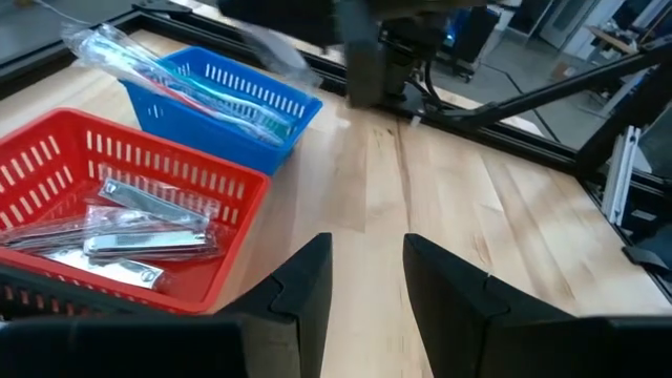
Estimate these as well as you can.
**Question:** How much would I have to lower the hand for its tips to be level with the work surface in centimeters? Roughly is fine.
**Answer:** About 14 centimetres

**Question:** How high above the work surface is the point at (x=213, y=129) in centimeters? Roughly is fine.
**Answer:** About 5 centimetres

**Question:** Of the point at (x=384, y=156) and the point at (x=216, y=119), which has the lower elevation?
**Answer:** The point at (x=384, y=156)

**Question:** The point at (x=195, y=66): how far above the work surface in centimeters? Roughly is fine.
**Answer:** About 4 centimetres

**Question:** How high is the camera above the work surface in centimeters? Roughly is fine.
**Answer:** About 22 centimetres

